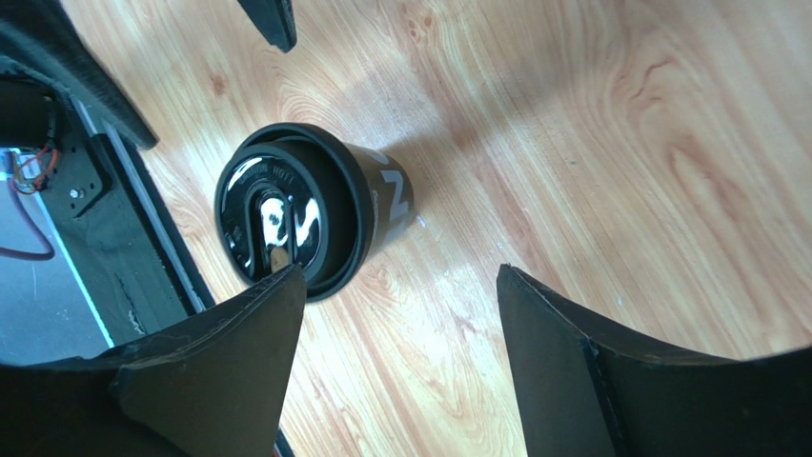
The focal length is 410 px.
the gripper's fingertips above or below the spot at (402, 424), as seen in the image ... above
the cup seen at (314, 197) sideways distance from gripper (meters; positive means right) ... -0.037
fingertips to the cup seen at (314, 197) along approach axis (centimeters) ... 4.1
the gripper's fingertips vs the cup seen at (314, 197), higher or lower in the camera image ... lower
